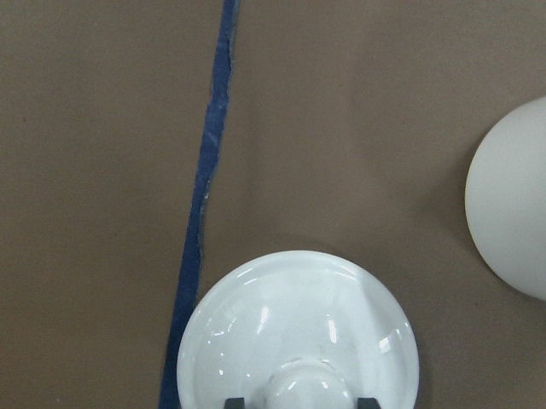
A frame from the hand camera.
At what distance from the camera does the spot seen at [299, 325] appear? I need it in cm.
About 16.7 centimeters
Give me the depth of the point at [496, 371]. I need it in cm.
About 19.1 centimeters
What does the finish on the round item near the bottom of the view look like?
Smooth and glossy, with bright reflections
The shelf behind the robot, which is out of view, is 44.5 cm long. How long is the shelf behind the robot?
The shelf behind the robot is 44.5 cm long.
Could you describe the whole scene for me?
A shiny white round object with a raised middle sits on a brown surface, with two dark gripper tips at the bottom edge of the view. Another white rounded object is partly visible at the right. A blue strip runs along the surface on the left.
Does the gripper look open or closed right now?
Open, with its tips apart
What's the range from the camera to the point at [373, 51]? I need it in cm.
About 18.7 centimeters
